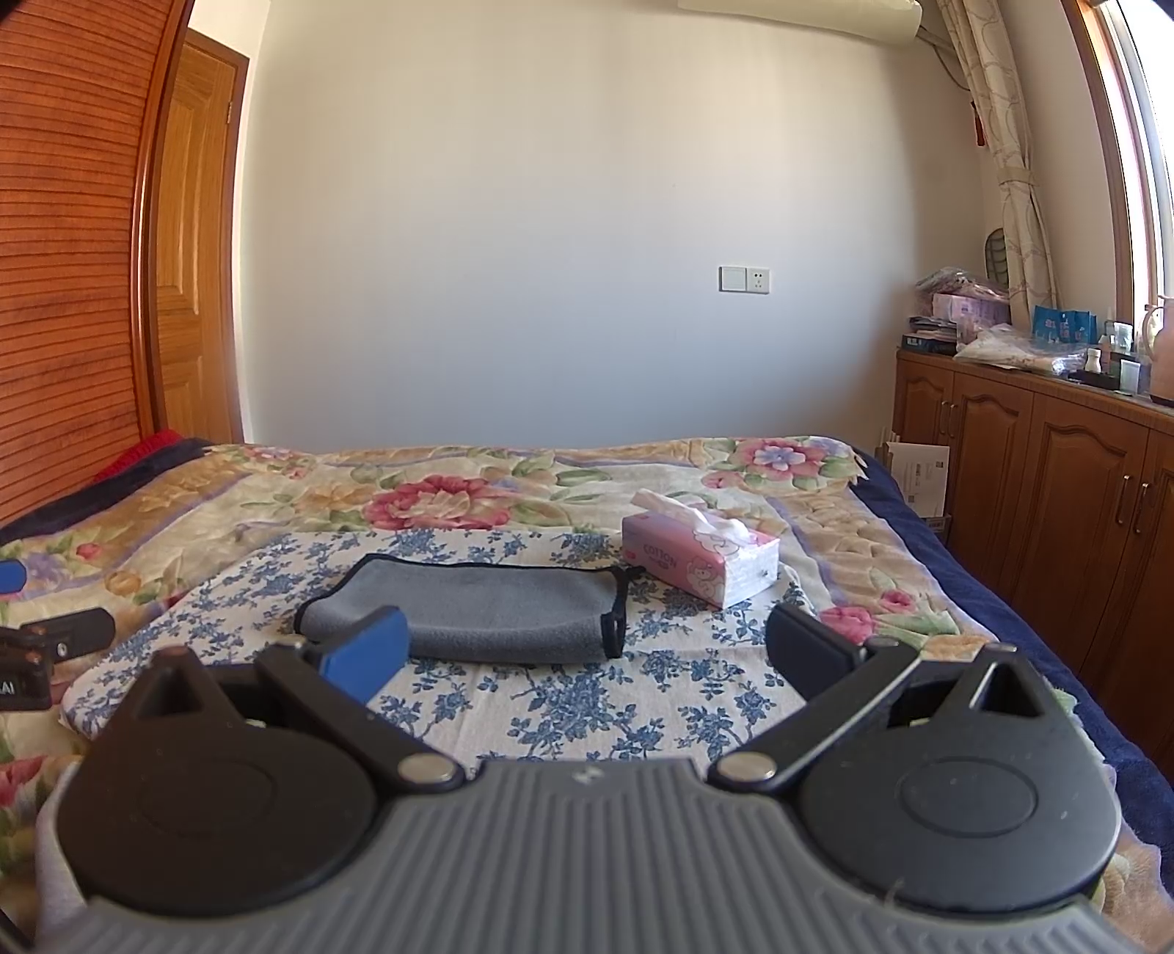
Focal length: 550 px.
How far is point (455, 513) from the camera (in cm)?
84.9
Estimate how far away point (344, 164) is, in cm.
161.4
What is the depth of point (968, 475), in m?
1.268
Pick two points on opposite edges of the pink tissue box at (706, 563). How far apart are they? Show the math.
Real size ~ 17.3 cm
Endpoints: (623, 548), (777, 577)
Size in the image = sqrt((777 - 623)**2 + (577 - 548)**2) = 157 px
